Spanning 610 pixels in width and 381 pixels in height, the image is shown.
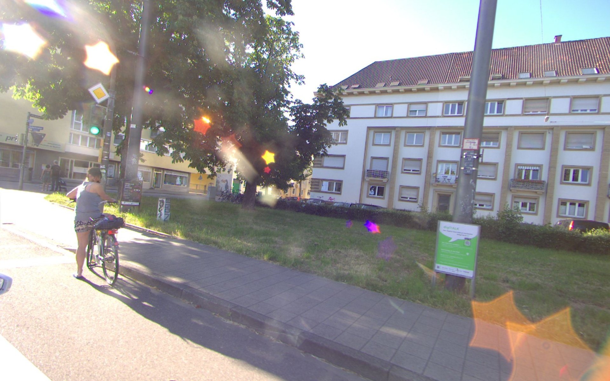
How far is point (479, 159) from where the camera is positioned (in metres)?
5.41

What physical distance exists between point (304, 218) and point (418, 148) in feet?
75.1

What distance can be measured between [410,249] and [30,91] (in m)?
15.3

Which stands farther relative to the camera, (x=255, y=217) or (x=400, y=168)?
(x=400, y=168)

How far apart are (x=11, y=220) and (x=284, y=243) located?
23.0ft

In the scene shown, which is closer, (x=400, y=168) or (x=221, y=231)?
(x=221, y=231)

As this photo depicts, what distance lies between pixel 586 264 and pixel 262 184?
670 inches

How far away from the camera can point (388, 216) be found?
2096cm

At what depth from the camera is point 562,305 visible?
5498mm

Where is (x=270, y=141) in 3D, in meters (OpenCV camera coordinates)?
(-2.03, -3.14, 17.87)

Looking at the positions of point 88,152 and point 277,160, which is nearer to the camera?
point 277,160

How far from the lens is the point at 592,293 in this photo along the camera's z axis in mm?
6846

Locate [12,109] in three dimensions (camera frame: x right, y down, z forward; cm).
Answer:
(-2819, -824, 3003)

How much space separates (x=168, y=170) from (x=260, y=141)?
3393cm

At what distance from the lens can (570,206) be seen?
2956 centimetres

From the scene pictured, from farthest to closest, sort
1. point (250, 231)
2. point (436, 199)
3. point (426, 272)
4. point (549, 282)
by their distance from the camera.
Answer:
point (436, 199)
point (250, 231)
point (549, 282)
point (426, 272)

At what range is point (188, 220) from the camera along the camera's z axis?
1113 centimetres

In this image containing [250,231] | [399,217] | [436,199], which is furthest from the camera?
[436,199]

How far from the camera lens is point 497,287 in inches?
245

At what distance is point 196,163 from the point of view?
12311mm

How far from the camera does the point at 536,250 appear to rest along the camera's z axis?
15.8 m

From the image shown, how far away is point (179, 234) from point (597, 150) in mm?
36674

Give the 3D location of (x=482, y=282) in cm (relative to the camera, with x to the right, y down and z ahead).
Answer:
(379, 174, 676)
